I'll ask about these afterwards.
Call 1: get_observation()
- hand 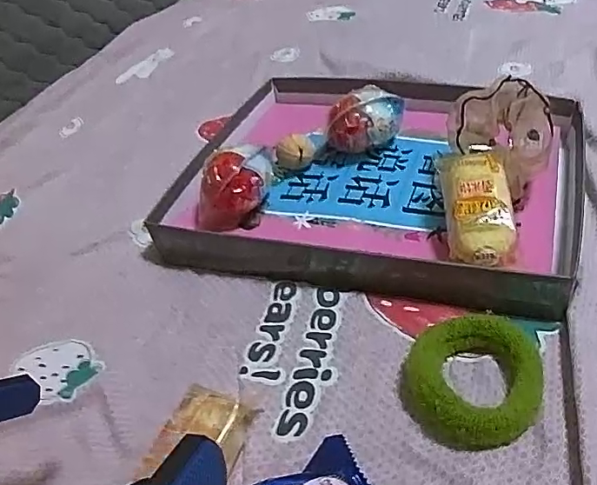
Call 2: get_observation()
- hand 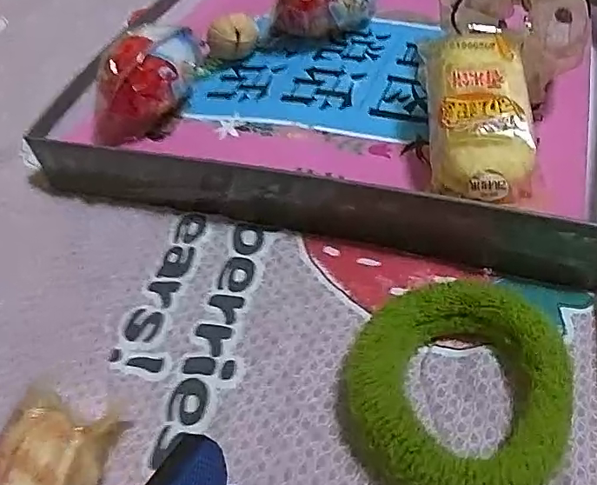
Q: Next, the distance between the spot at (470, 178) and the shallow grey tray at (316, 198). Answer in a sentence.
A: The direct distance between the spot at (470, 178) and the shallow grey tray at (316, 198) works out to 6.1 cm.
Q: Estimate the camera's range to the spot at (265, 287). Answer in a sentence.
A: The camera sees the spot at (265, 287) at a depth of 21.2 cm.
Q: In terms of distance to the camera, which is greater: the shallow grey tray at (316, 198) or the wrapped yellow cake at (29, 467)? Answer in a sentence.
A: As for the shallow grey tray at (316, 198) and the wrapped yellow cake at (29, 467), the farther away is the shallow grey tray.
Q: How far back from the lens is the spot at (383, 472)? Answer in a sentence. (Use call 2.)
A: Looking through the camera, the spot at (383, 472) is about 14.8 cm away.
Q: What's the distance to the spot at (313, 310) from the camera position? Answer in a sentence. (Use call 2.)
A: The camera sees the spot at (313, 310) at a depth of 19.8 cm.
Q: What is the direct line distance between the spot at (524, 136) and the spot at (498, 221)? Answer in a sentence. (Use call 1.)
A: The spot at (524, 136) and the spot at (498, 221) sit about 8.3 cm from each other.
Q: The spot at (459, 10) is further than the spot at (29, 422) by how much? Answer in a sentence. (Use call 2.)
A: The extra depth of the spot at (459, 10) over the spot at (29, 422) is 9.3 cm.
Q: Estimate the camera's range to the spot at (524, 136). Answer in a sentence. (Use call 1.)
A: The z-distance from the camera to the spot at (524, 136) is 34.9 cm.
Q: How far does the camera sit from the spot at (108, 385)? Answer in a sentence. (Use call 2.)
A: The depth at the spot at (108, 385) is 19.2 cm.
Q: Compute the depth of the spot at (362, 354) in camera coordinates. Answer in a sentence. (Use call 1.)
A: The spot at (362, 354) appears at a camera distance of 29.6 cm.
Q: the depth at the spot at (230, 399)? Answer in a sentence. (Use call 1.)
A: The camera sees the spot at (230, 399) at a depth of 25.8 cm.
